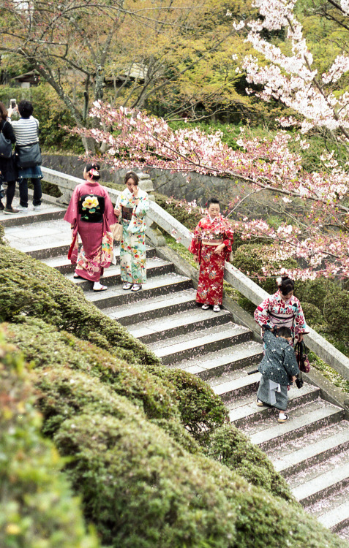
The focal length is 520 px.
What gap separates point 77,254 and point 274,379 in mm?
3410

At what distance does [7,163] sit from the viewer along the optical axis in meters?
9.23

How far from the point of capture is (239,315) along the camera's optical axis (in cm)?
793

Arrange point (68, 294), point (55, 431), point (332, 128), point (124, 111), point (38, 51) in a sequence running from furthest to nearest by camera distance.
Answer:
point (38, 51)
point (124, 111)
point (332, 128)
point (68, 294)
point (55, 431)

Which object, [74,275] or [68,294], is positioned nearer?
[68,294]

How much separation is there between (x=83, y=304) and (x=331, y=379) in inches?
196

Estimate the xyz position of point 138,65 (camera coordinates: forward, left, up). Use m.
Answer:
(13.05, 0.89, 5.21)

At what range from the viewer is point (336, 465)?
610 cm

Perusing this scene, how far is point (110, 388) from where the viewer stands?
3.28 meters

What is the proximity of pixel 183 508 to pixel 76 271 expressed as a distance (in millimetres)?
5746

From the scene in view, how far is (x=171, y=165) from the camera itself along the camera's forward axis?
7.34 metres

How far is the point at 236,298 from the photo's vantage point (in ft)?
32.9

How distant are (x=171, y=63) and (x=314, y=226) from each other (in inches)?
306

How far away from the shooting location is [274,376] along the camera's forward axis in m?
6.14

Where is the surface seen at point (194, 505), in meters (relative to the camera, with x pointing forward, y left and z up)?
(2.39, -0.09, -1.06)

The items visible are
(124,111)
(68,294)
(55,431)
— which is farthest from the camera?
(124,111)

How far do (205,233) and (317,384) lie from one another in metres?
2.64

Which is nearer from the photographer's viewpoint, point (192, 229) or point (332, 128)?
point (332, 128)

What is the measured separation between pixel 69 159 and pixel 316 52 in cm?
821

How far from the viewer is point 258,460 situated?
388 cm

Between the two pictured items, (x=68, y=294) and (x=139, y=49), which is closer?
(x=68, y=294)

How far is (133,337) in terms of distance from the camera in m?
4.54

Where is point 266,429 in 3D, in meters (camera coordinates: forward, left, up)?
(6.18, -1.09, -1.84)
